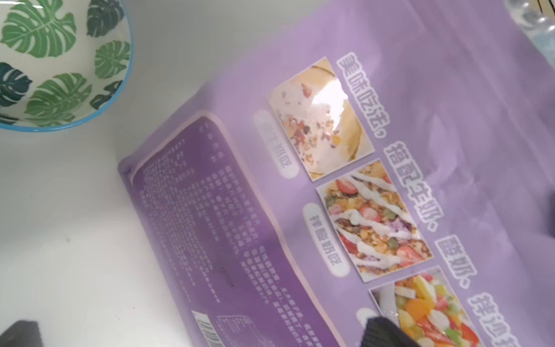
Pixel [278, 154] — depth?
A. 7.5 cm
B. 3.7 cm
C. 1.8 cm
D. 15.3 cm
D
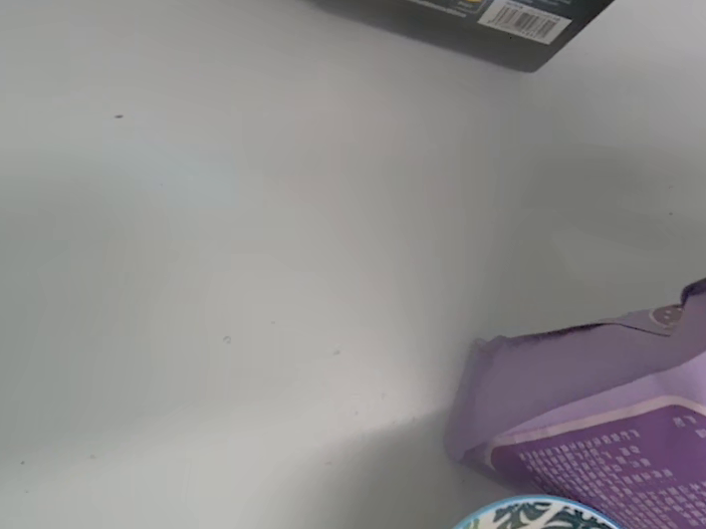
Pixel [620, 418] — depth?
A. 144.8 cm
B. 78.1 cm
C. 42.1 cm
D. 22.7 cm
D
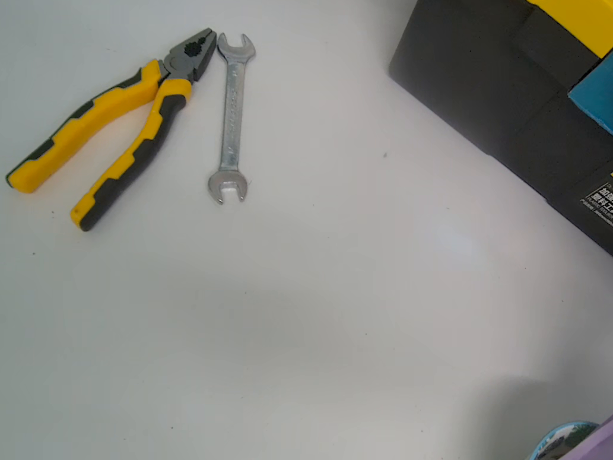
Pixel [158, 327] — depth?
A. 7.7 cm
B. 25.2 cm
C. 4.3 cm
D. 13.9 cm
B
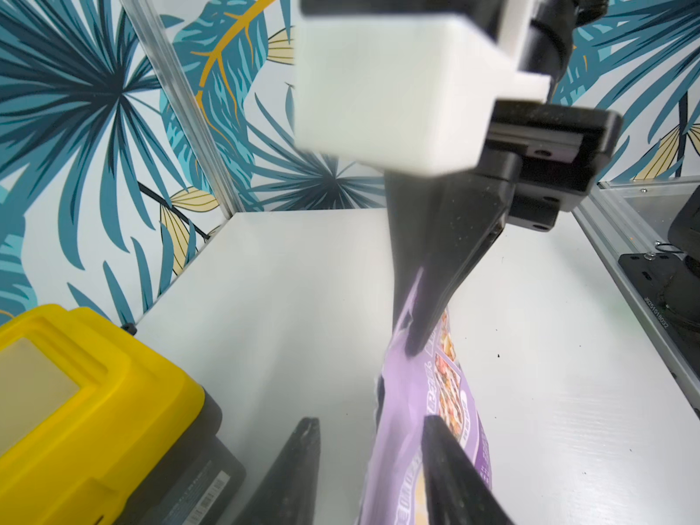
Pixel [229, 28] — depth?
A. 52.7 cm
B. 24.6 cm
A
